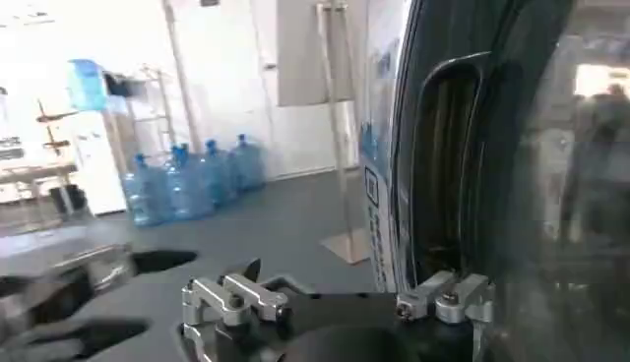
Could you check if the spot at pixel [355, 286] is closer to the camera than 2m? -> yes
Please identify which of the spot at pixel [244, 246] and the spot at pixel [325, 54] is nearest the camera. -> the spot at pixel [325, 54]
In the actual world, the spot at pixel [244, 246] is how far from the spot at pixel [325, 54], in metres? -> 1.03m
